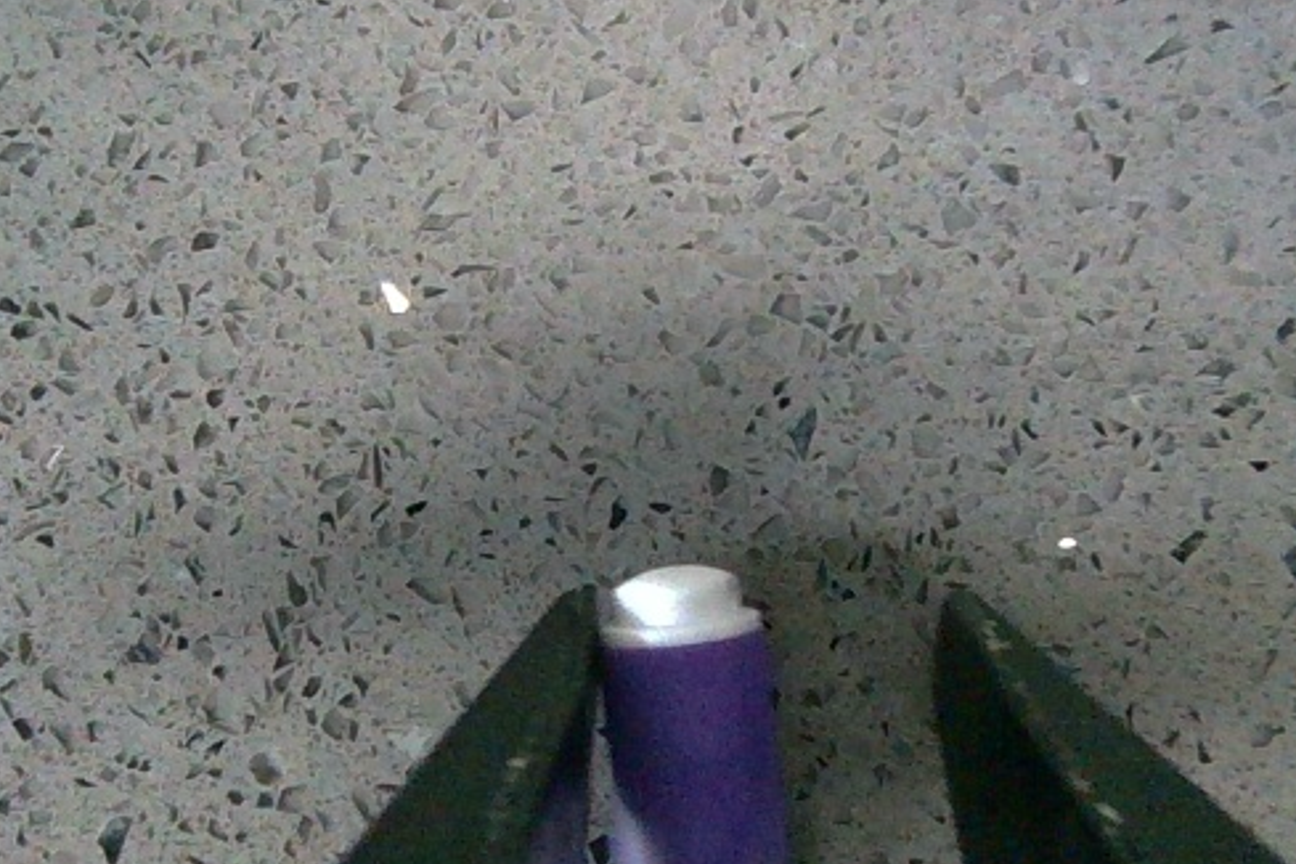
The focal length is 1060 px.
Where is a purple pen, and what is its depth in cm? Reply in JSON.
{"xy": [690, 669], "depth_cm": 8.9}
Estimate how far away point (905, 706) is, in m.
0.10
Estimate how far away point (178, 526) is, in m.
0.11
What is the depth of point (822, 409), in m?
0.11
